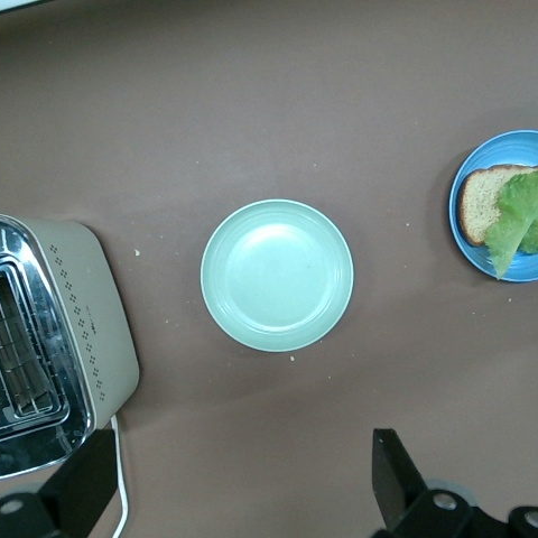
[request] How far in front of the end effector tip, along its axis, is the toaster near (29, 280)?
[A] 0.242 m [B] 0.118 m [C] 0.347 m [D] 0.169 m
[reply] A
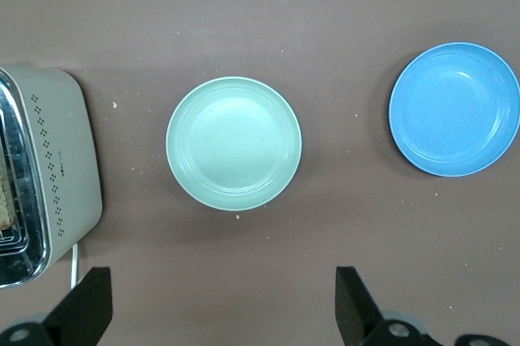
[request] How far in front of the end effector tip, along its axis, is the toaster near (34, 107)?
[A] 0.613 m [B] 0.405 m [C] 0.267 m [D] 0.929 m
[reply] C
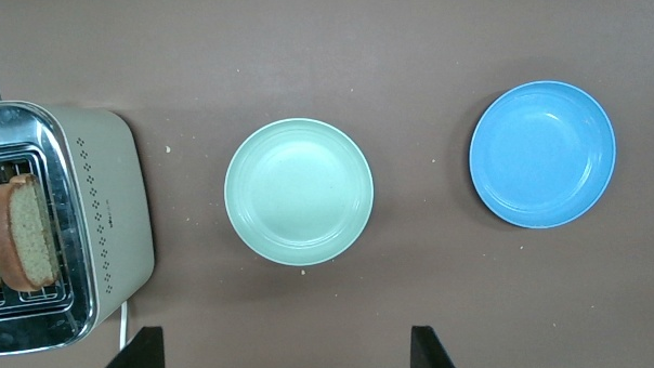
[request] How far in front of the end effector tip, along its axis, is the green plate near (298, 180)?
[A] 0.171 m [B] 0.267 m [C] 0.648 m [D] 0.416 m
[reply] D
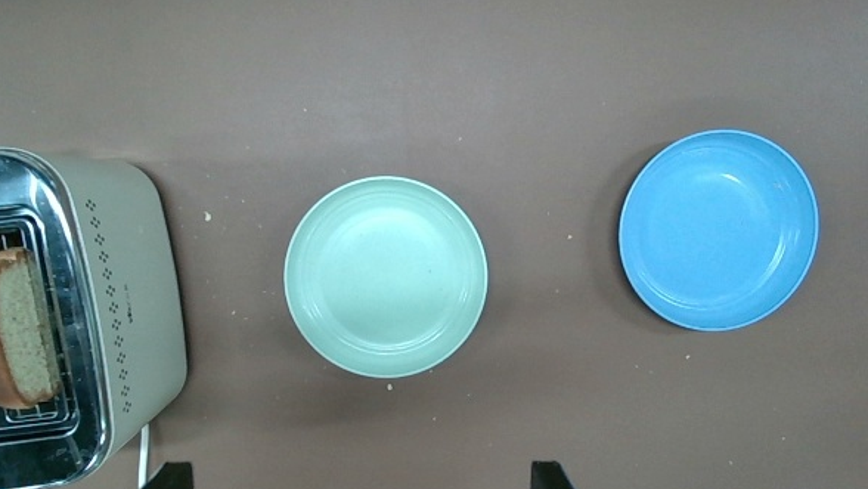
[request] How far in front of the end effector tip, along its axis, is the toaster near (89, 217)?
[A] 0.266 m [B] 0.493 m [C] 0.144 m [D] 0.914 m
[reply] A
